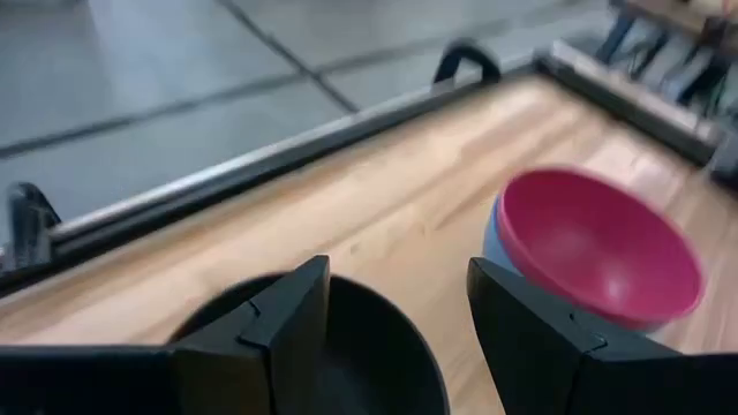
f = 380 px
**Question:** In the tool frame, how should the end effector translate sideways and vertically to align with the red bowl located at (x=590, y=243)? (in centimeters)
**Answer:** To line the gripper up with the red bowl located at (x=590, y=243) in its own frame, it should move 19.2 cm right and 9.0 cm down.

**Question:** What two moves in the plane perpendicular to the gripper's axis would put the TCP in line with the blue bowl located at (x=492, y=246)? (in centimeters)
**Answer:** The alignment correction needed for the blue bowl located at (x=492, y=246) in the end effector's frame is 8.9 cm right and 7.7 cm down.

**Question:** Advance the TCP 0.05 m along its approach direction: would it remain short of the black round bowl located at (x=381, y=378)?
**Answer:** Yes

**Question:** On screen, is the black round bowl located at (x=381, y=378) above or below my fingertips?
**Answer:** The black round bowl located at (x=381, y=378) appears below the fingertips in the picture.

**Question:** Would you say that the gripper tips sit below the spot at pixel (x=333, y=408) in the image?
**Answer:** No.

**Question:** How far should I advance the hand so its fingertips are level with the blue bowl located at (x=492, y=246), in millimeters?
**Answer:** In the pointing direction, the distance still to close between the jaws and the blue bowl located at (x=492, y=246) is 183 mm.

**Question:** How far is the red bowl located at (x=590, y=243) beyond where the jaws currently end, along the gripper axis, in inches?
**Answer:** The gripper's remaining advance to be level with the red bowl located at (x=590, y=243) is 8.5 in.

